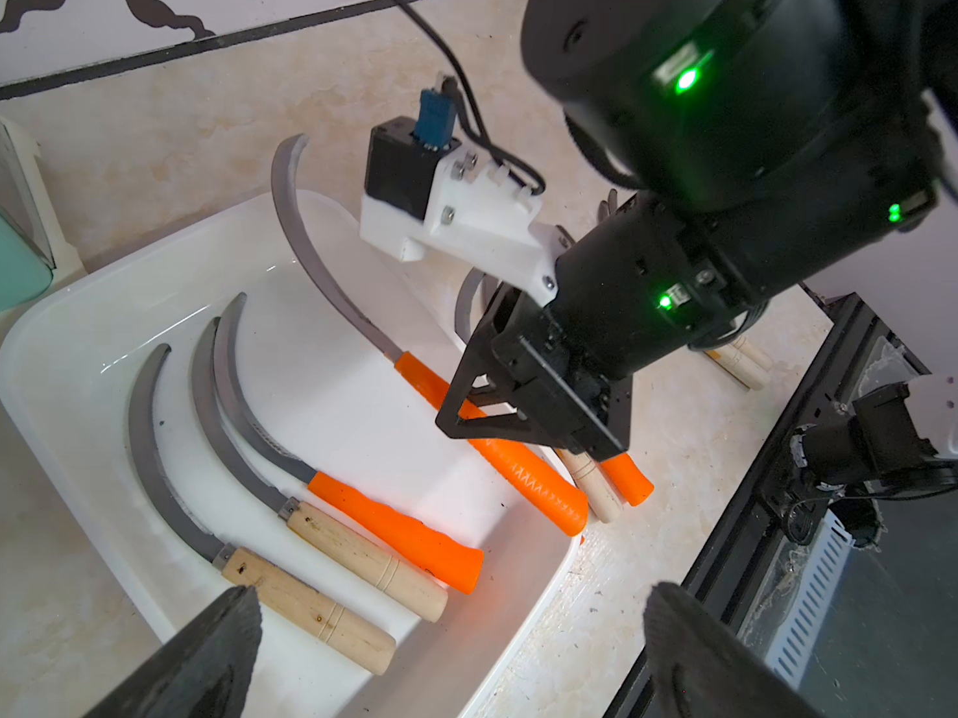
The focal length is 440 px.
1. offset fingertips→the white tray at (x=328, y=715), gripper frame, all three axes
Round it.
left by 8 centimetres, down by 24 centimetres, forward by 10 centimetres
2. Left or right of the gripper: the wooden handle at (x=285, y=593)?
left
3. If the gripper moves 7 centimetres in the direction it points, is it still short of the wooden handle at (x=285, y=593), or not? (yes/no)
yes
